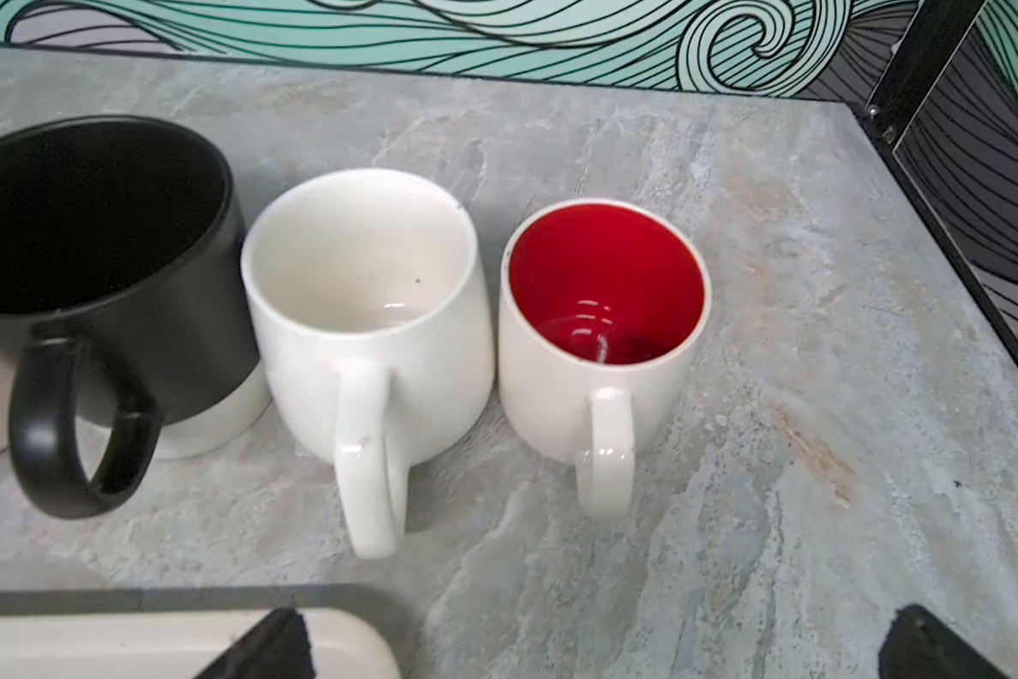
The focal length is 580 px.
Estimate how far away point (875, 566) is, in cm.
26.3
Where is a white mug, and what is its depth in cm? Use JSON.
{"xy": [360, 247], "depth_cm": 25.1}
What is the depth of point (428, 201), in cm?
23.8
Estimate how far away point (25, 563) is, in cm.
20.9
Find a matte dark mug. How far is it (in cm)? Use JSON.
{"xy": [68, 240], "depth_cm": 21.8}
